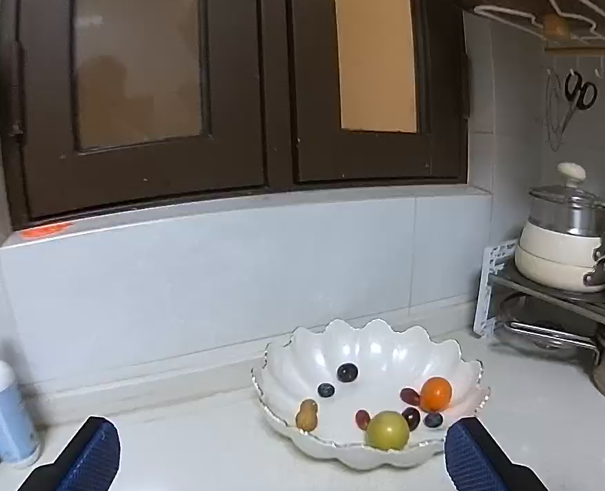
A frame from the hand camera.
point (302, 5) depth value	57.4cm
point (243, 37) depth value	55.4cm
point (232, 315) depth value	56.6cm
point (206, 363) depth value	55.8cm
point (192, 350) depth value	55.0cm
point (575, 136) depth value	59.8cm
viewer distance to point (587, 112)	56.0cm
